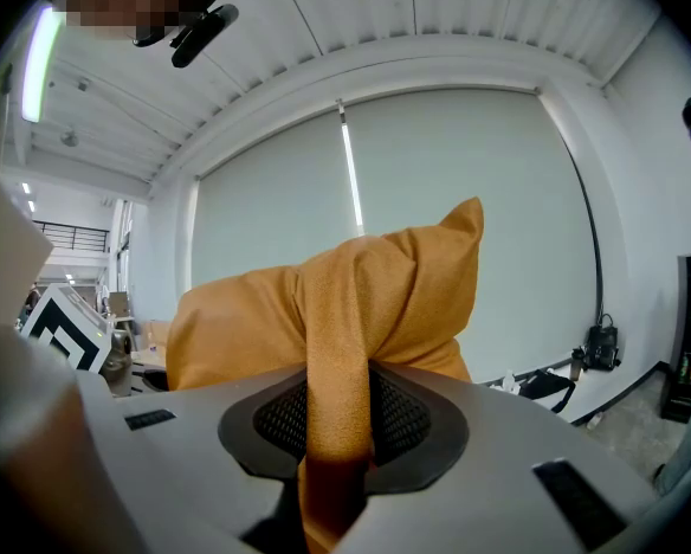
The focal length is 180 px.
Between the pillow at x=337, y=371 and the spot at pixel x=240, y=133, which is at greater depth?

The spot at pixel x=240, y=133.

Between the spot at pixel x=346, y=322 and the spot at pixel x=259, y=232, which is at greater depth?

The spot at pixel x=259, y=232.

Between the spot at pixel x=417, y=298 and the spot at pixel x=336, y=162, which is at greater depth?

The spot at pixel x=336, y=162.

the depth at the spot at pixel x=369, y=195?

100.3 cm.

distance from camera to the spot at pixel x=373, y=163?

99.6 cm.

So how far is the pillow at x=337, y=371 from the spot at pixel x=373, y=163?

119.6 cm.

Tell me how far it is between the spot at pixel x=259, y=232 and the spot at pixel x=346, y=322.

135.3 cm.

